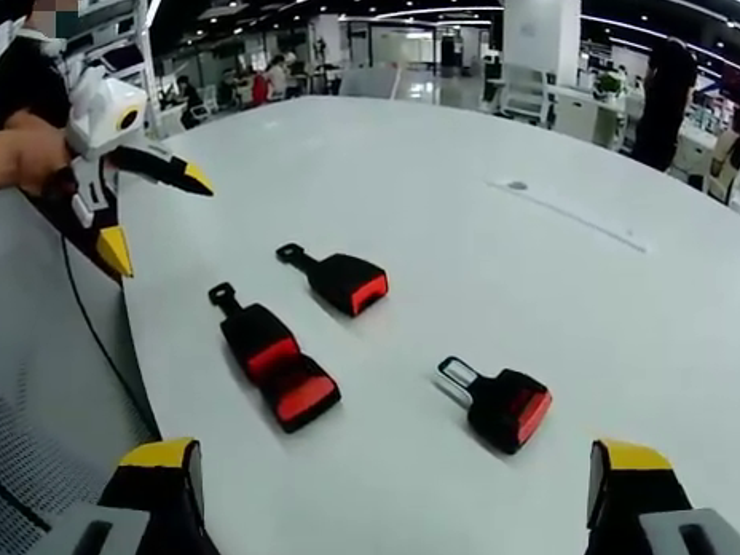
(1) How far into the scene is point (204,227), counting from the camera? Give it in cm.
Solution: ~52.0 cm.
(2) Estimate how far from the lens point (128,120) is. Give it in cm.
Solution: ~24.0 cm.
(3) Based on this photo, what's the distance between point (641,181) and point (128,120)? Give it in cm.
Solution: ~112.9 cm.
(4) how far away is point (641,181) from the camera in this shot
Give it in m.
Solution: ~0.719 m.
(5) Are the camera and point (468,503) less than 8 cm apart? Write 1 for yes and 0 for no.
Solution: 0
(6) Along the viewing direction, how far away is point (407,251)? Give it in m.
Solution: ~0.427 m.
